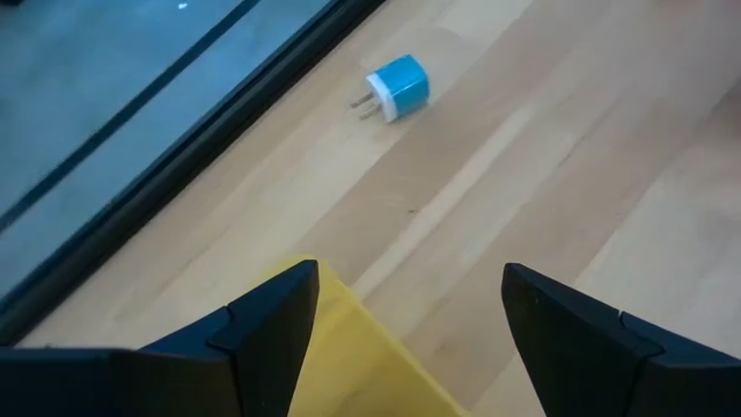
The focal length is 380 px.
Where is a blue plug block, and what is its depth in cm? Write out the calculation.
Position in the image: (397, 89)
Edge pixels: (376, 98), (426, 75)
Size in pixels = √((426 - 376)² + (98 - 75)²) = 55 px
Physical size ≈ 3.7 cm
Distance from the camera = focal length · physical size / size in pixels = 380 · 3.7 / 55 = 25.6 cm
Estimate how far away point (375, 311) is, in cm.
22.4
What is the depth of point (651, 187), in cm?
22.2
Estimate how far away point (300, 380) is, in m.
0.217
